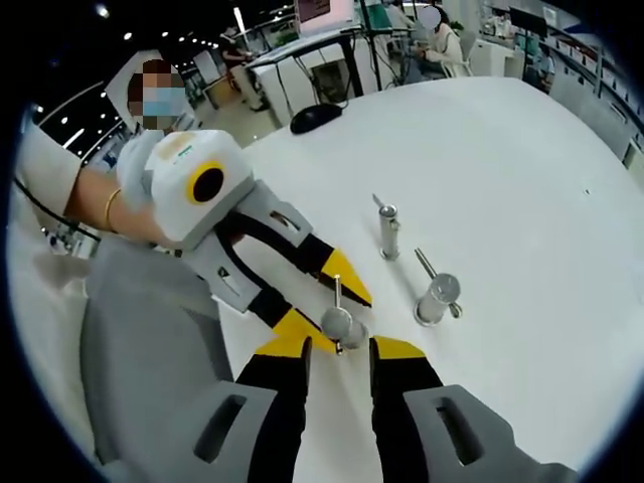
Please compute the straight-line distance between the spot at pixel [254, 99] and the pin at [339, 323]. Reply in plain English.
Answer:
About 3806 millimetres, straight-line.
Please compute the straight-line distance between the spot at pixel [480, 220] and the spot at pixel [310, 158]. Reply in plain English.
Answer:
About 257 millimetres, straight-line.
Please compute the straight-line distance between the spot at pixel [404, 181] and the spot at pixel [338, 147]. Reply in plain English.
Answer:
About 129 millimetres, straight-line.
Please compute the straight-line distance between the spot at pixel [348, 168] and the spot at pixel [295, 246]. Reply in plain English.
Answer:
About 174 millimetres, straight-line.
